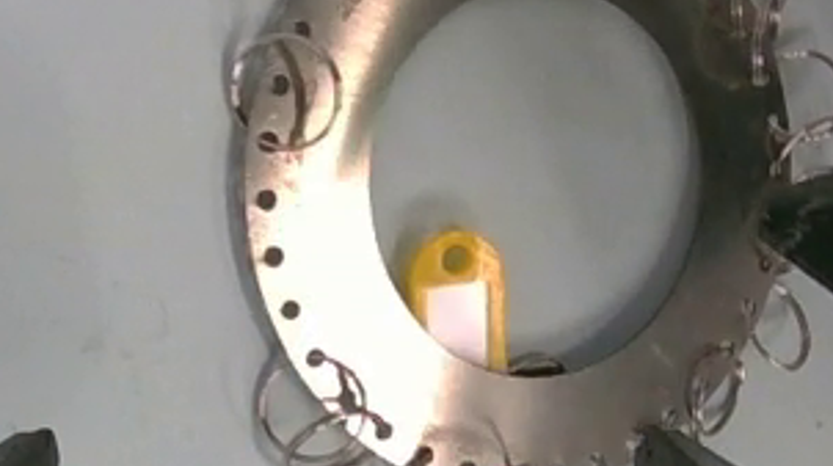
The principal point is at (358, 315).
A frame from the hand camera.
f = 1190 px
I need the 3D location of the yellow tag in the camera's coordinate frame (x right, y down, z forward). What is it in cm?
2.0, -0.6, 25.5
